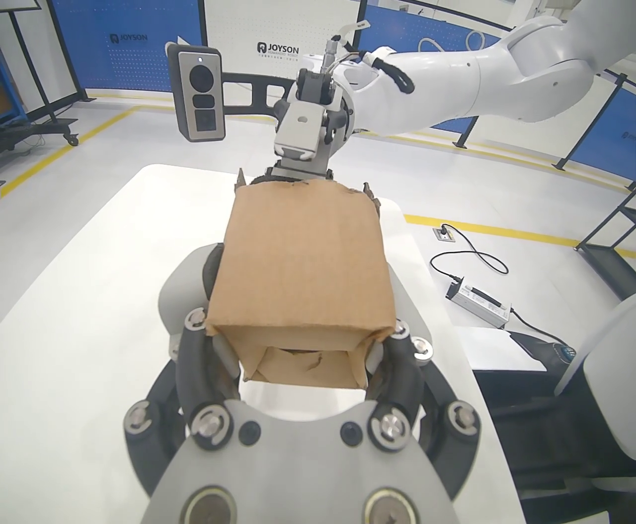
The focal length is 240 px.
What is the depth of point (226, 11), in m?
2.015
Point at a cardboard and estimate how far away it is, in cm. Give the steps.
Pixel: (301, 300)
Edge pixels: (218, 272), (392, 291)
Apparent size = √((392 - 218)² + (291 - 272)²) = 175 px
Actual size ≈ 7.0 cm
Distance = focal length · actual size / apparent size = 240 · 7.0 / 175 = 9.6 cm
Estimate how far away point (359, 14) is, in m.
1.999
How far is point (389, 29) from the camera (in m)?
2.066
